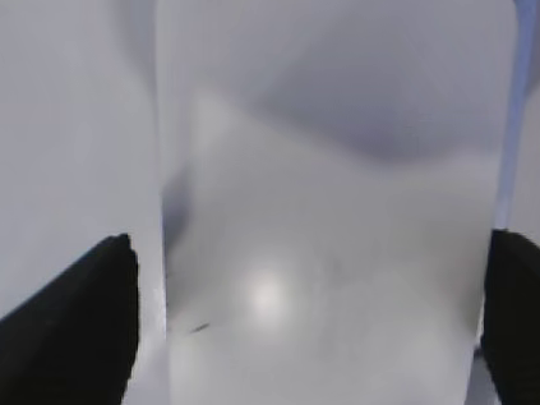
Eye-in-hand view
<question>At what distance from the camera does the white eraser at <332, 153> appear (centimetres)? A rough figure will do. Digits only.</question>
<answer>11</answer>
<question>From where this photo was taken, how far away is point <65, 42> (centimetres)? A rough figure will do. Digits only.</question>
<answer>14</answer>
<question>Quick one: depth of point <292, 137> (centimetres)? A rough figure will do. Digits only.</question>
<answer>11</answer>
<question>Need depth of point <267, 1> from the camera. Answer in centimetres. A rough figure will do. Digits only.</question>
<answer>10</answer>
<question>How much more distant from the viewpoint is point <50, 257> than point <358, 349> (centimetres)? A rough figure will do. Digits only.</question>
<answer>4</answer>
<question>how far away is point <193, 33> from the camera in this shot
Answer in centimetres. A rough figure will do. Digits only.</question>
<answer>11</answer>
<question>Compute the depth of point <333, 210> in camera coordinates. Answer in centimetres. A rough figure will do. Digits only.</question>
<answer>11</answer>
